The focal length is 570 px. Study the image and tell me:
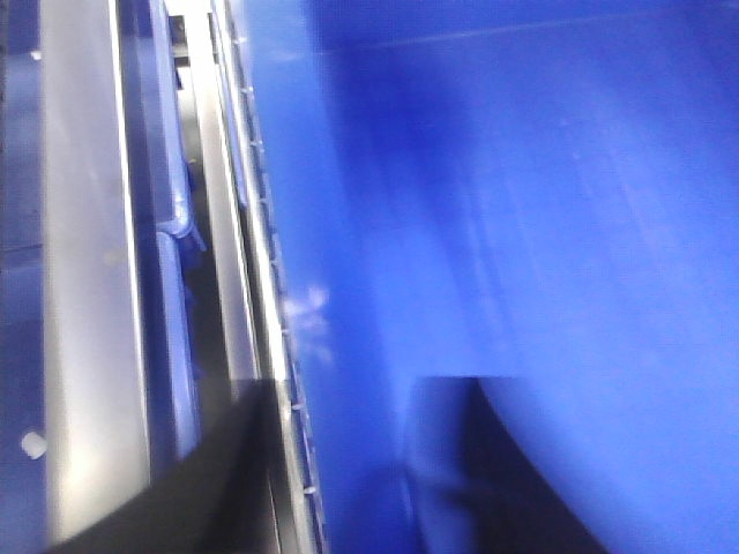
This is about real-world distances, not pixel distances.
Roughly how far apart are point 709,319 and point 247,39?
25.5 cm

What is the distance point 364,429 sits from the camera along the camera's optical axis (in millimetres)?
117

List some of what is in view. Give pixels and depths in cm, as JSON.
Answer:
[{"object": "steel strip", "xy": [81, 290], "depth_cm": 24.3}]

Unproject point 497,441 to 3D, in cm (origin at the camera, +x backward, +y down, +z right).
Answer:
(-9.4, 3.1, 2.3)

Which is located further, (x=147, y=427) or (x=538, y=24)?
(x=538, y=24)

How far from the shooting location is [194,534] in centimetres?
6.6

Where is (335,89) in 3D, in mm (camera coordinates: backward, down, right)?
(-339, -96, -12)

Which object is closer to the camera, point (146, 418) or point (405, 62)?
point (146, 418)

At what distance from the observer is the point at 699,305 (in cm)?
28.3

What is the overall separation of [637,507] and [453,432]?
0.650 feet

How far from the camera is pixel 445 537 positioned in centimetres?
8.9

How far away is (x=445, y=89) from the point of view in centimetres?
33.3

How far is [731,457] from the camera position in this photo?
258 mm

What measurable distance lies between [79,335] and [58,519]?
6.9 centimetres

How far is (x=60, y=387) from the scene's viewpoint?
228mm

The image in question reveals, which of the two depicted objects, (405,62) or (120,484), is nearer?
(120,484)

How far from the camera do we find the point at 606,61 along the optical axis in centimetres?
34.8

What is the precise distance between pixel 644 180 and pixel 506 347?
125mm
